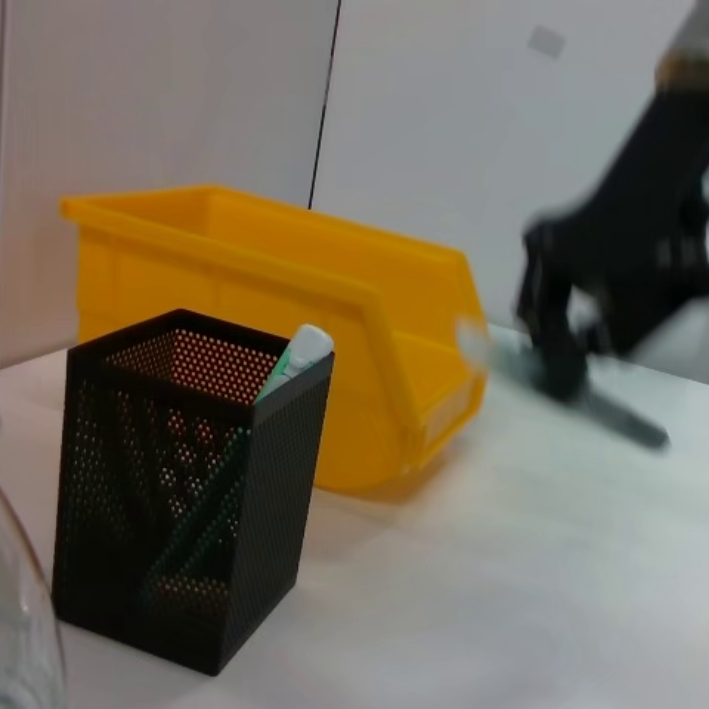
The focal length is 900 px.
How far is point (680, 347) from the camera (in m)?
0.843
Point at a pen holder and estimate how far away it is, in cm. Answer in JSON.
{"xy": [183, 495], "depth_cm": 31.2}
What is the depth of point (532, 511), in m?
0.505
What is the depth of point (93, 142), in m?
0.575
